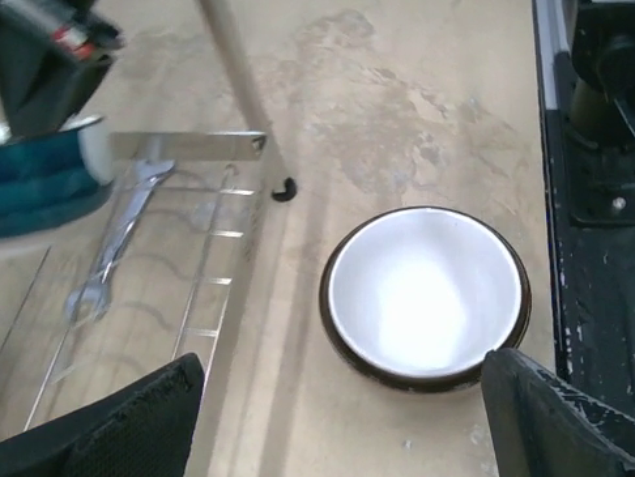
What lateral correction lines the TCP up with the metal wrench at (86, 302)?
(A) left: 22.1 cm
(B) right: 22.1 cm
A
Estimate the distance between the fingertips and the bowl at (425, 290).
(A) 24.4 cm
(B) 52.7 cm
A
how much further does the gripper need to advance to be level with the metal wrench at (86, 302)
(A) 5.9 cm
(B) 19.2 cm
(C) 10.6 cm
B
